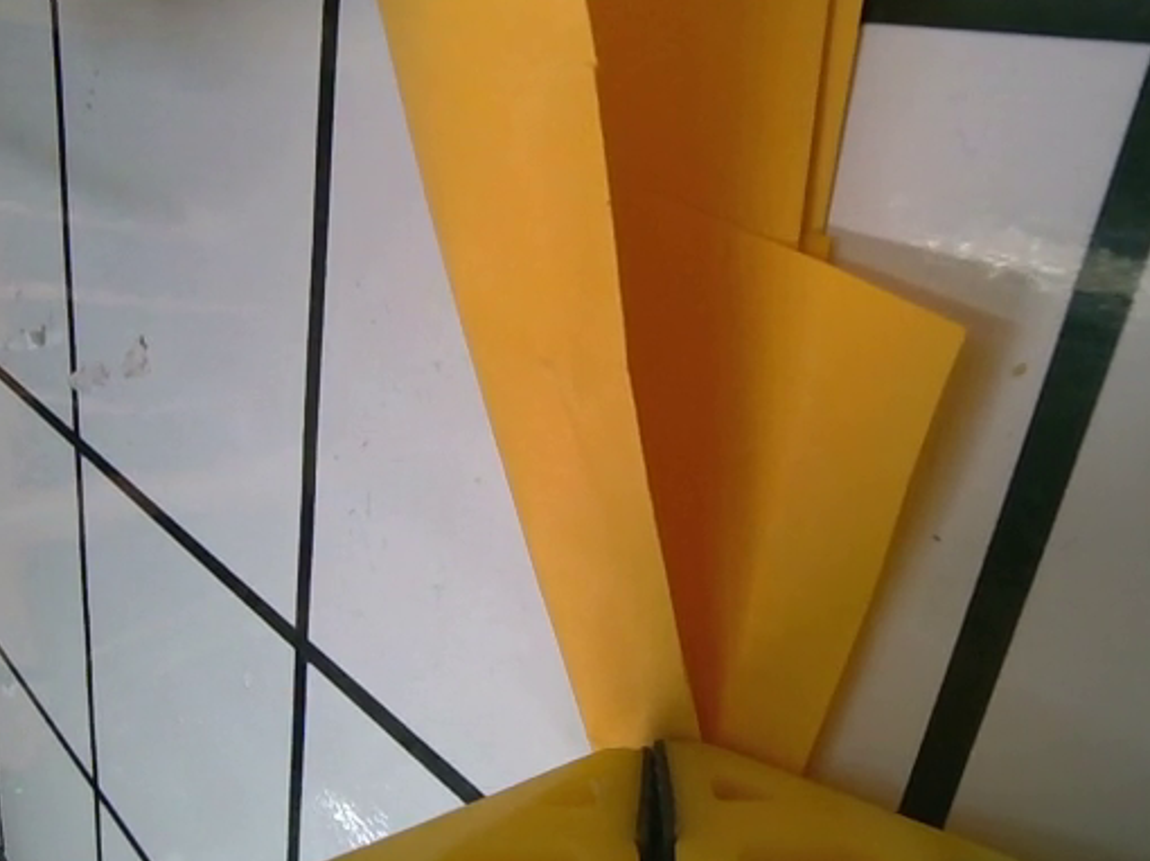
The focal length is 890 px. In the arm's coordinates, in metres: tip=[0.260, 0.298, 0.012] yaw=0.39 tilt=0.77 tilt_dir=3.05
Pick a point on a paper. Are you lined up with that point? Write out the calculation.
Paper: at (686, 364)
Spot straight below the gripper: (679, 778)
Gap right in the image ≈ 0.007 m
Gap up in the image ≈ 0.044 m
Image right, in the arm's axes = (cos(yaw), sin(yaw)) = (cos(0.39), sin(0.39)) = (0.925, 0.380)
Image up, in the arm's axes = (-sin(yaw), cos(yaw)) = (-0.380, 0.925)
Move = gap right × image right + gap up × image up = 0.007 × (0.925, 0.380) + 0.044 × (-0.380, 0.925) = (-0.010, 0.043) m
Goal = tip + move = (0.260, 0.298) + (-0.010, 0.043) = (0.250, 0.341) m
Distance to move = √((-0.010)² + 0.043²) = 0.044 m
Lined up (within 0.02 m)? 0.044 ≥ 0.02, so no
